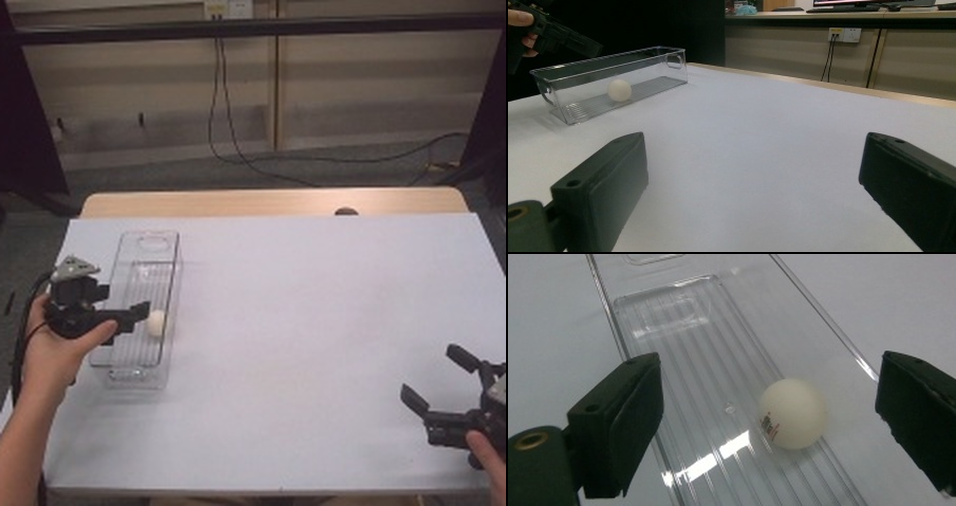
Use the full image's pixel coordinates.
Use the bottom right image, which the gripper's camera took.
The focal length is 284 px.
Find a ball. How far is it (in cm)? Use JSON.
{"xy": [792, 411], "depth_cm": 15.0}
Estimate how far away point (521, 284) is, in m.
0.228
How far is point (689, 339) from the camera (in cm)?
21.5
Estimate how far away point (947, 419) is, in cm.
6.7
